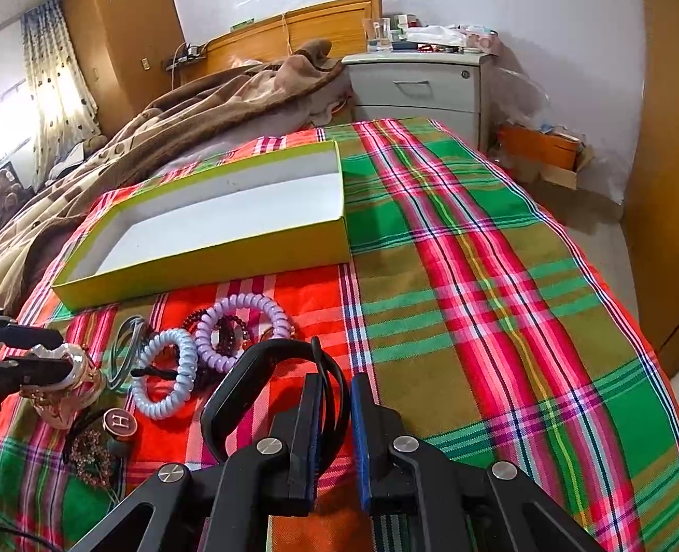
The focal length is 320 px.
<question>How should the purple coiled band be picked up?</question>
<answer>Pinch one side of the coil gently and lift slowly so it doesn't snag on the items beside it.</answer>
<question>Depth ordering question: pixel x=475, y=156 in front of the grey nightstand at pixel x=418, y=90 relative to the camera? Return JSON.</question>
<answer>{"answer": true}</answer>
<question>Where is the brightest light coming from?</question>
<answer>The window at left</answer>
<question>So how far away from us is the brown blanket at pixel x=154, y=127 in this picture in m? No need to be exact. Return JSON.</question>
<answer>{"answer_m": 0.97}</answer>
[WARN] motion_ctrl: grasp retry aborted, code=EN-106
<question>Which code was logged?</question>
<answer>The logged code was EN-106.</answer>
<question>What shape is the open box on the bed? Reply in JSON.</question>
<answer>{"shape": "rectangular"}</answer>
